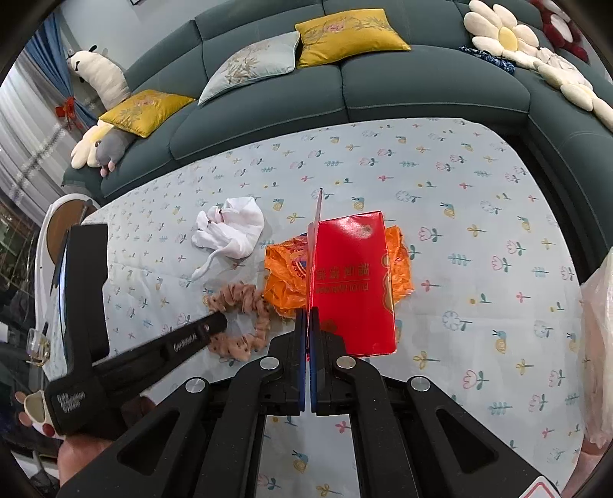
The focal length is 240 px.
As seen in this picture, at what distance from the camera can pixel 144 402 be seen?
0.328ft

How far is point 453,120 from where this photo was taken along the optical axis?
0.280m

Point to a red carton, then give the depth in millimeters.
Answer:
(354, 283), 134 millimeters

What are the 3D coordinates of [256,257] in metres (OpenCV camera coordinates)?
(-0.055, 0.000, 0.250)

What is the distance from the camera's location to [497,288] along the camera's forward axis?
0.159 metres

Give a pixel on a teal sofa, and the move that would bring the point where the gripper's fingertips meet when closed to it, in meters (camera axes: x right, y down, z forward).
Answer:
(345, 88), offset (0.111, -0.550, 0.453)

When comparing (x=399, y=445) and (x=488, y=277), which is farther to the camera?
(x=488, y=277)

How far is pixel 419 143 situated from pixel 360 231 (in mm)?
218

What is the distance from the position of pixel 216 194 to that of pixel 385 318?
0.306m

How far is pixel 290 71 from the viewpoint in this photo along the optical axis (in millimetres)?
652

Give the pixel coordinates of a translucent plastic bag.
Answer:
(597, 344)

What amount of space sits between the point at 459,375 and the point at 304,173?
28.2cm

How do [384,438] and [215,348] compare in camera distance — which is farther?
[215,348]

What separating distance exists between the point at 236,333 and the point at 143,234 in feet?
0.961

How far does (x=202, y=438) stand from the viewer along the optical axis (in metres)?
0.051

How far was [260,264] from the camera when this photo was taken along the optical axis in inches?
9.61

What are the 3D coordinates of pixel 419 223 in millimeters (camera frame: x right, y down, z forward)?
(109, -34, 214)

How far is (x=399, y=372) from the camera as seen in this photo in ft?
0.514

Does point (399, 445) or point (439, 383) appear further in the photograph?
point (439, 383)

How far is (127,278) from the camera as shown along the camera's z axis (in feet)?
1.009
